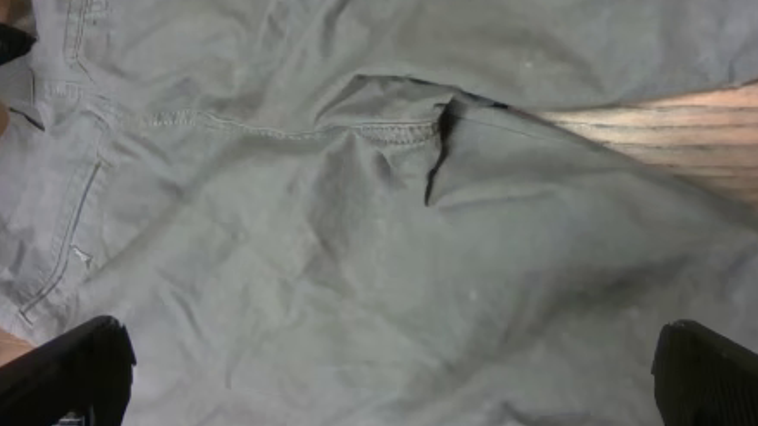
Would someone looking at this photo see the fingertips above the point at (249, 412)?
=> yep
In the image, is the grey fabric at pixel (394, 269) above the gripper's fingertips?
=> yep
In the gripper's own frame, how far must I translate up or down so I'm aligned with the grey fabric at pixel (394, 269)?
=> down 12.0 centimetres
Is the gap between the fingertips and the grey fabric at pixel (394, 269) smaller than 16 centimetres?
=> nope
